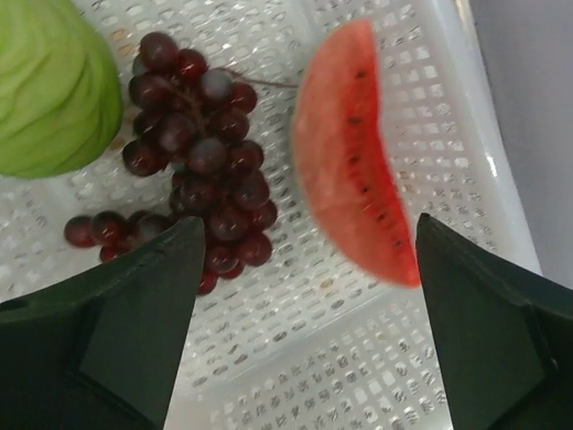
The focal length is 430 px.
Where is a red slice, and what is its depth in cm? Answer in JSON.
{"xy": [344, 176], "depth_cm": 24.2}
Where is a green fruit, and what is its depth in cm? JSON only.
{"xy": [41, 87], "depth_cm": 16.7}
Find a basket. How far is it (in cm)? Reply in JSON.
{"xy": [303, 344], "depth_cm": 31.2}
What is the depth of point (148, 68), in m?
0.221
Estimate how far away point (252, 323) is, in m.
0.305
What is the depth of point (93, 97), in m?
0.188
